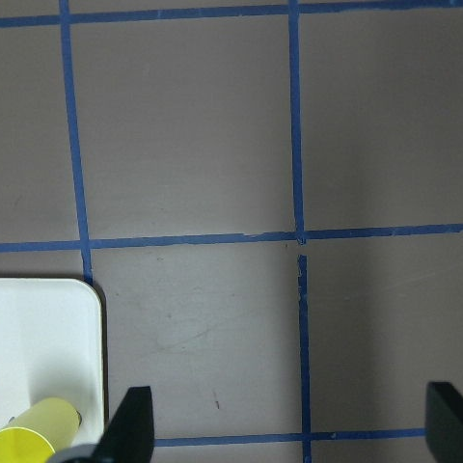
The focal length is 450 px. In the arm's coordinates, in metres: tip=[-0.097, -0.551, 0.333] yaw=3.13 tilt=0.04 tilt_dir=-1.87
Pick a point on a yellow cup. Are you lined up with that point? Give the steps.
Yellow cup: pixel (44, 429)
Going straight down, the gripper lands at: (263, 260)
Offset right in the image ≈ -0.224 m
Offset up in the image ≈ -0.159 m
Image right, in the arm's axes = (cos(yaw), sin(yaw)) = (cos(3.13), sin(3.13)) = (-1.000, 0.012)
Image up, in the arm's axes = (-sin(yaw), cos(yaw)) = (-0.012, -1.000)
Move = offset right × image right + offset up × image up = -0.224 × (-1.000, 0.012) + (-0.159) × (-0.012, -1.000) = (0.226, 0.156) m
New position = tip + move = (-0.097, -0.551) + (0.226, 0.156) = (0.129, -0.395) m
Distance to move = √(0.226² + 0.156²) = 0.275 m
Lined up (within 0.02 m)? 0.275 ≥ 0.02, so no
